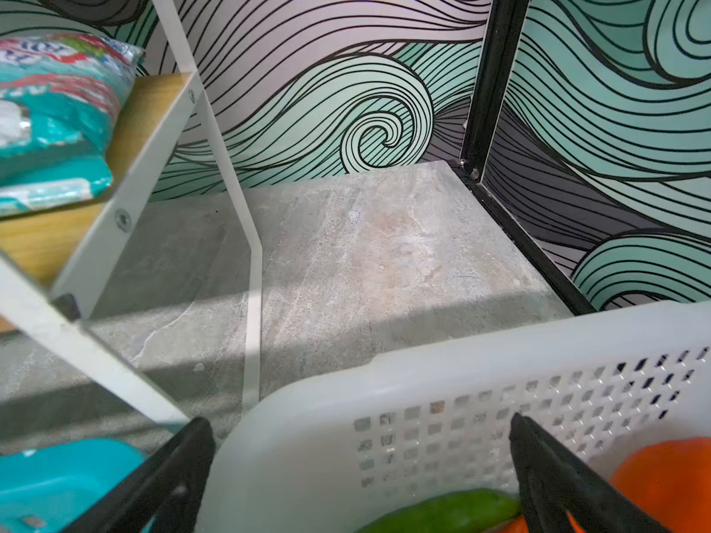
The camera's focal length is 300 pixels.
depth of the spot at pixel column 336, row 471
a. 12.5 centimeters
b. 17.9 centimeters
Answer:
a
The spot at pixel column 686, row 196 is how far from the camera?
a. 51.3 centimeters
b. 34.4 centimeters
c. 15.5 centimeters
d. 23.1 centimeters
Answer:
d
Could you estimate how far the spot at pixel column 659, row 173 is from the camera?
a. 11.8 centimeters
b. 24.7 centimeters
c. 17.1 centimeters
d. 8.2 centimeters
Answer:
b
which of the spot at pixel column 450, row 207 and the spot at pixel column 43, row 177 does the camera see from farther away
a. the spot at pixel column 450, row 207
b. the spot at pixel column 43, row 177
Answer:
a
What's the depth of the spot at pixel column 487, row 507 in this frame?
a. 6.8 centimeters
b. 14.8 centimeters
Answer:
b
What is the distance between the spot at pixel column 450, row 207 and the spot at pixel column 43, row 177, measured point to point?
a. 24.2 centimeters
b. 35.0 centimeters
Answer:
b
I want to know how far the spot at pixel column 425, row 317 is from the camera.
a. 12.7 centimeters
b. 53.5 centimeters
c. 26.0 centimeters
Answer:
c
